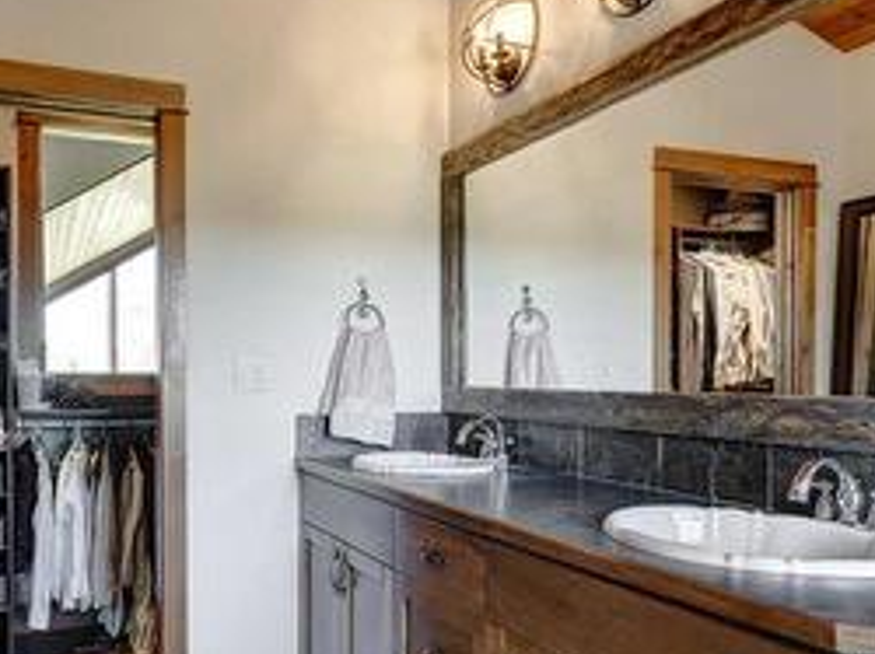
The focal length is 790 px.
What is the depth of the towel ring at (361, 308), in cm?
262.1
